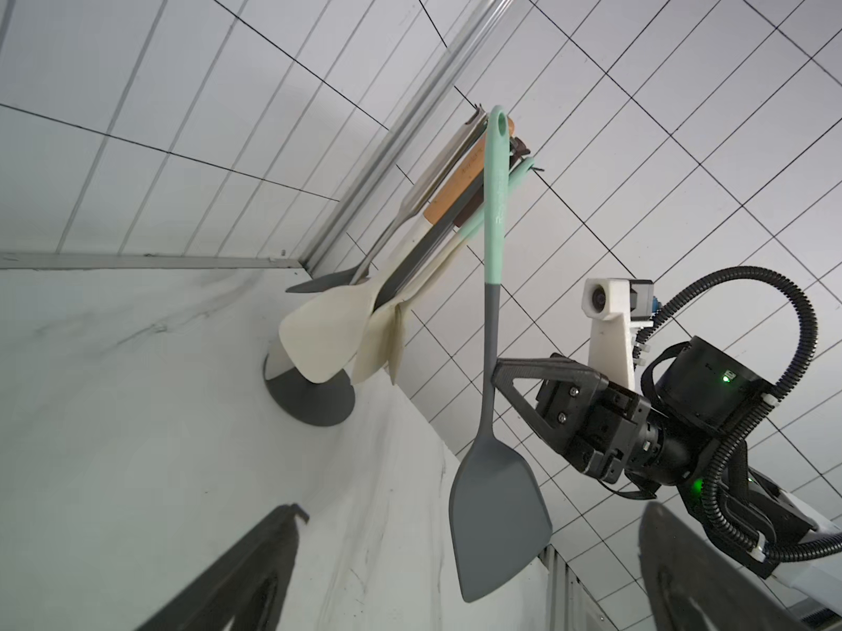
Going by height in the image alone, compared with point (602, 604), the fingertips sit higher.
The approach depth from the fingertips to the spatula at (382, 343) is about 13.1 in.
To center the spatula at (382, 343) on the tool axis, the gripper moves 3.7 in to the left and 5.8 in down.
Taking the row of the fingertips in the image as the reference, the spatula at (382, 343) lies above it.
